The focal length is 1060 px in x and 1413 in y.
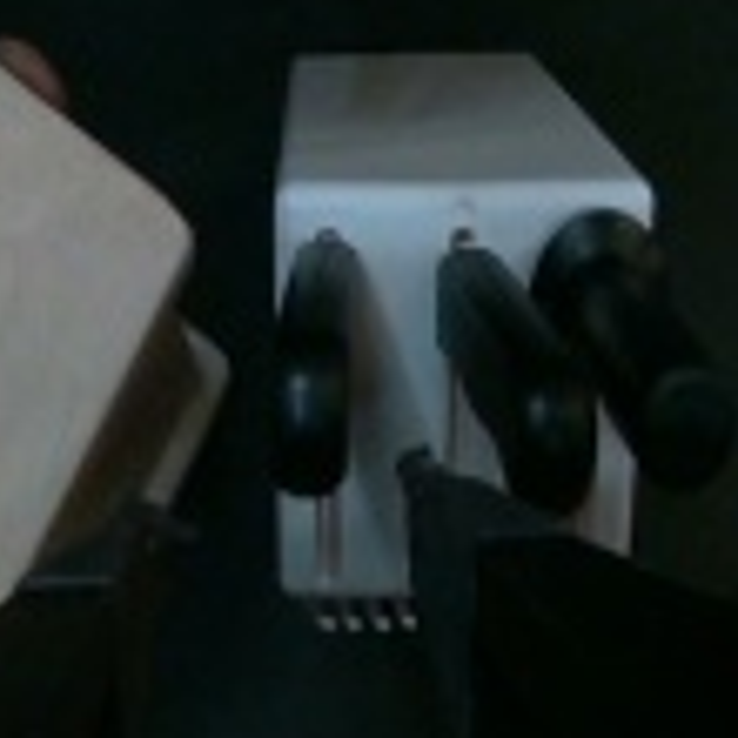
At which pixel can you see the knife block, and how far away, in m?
[452, 211], 0.199 m

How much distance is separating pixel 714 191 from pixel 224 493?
0.165 meters

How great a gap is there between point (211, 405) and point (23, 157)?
0.345 ft

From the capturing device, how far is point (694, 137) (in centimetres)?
33.5

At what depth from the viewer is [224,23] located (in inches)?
13.22

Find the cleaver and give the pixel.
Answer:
[332,379]

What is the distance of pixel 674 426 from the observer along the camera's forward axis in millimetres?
152

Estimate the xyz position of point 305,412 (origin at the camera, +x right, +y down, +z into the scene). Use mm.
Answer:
(-9, 5, 151)

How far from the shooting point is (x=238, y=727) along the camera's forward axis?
0.988 feet

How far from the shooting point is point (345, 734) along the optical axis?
0.993 ft

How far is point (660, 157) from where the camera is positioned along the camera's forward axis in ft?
1.096

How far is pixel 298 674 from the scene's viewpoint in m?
0.305

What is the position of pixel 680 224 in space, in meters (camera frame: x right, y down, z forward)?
(0.094, -0.033, 0.331)

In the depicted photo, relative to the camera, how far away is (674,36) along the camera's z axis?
1.118 ft
